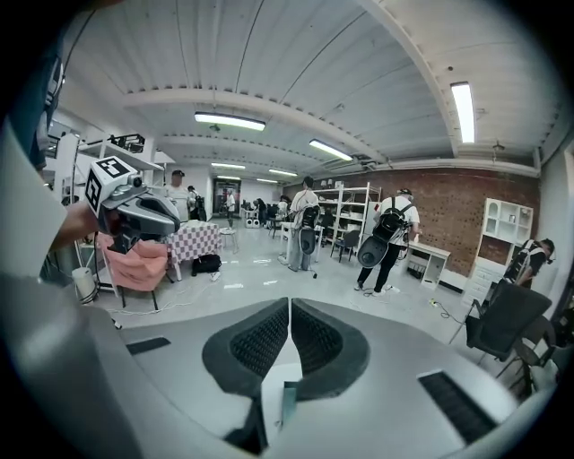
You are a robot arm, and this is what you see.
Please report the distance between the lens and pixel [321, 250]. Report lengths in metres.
4.46m
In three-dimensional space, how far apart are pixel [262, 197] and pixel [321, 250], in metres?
4.67m
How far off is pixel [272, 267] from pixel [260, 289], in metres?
0.84m
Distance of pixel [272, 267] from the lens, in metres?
2.97m
